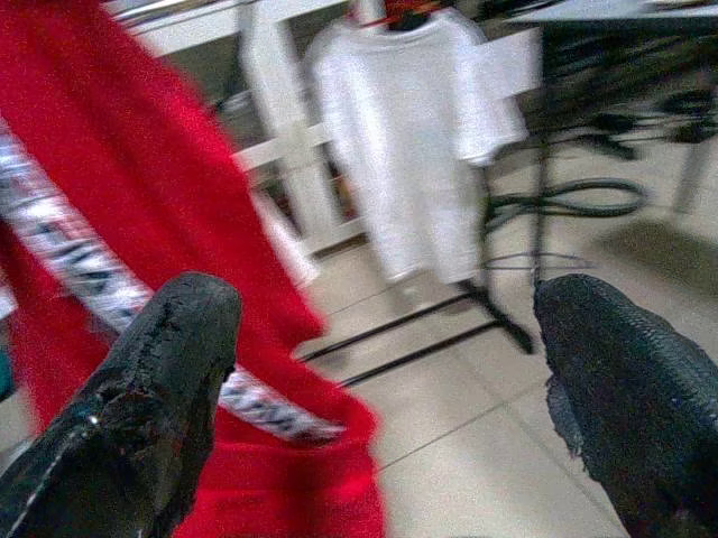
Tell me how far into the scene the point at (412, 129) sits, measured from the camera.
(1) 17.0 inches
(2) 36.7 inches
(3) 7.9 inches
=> (2)
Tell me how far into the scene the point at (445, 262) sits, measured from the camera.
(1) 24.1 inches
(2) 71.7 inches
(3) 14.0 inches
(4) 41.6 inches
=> (4)
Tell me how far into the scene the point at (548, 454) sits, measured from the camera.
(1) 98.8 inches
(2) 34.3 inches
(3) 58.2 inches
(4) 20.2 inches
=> (2)
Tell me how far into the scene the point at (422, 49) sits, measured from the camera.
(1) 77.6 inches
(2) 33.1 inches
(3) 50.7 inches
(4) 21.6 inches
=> (2)
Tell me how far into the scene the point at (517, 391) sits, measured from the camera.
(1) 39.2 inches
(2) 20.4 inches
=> (1)
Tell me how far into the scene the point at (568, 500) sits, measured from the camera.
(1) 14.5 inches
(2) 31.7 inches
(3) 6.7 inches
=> (2)
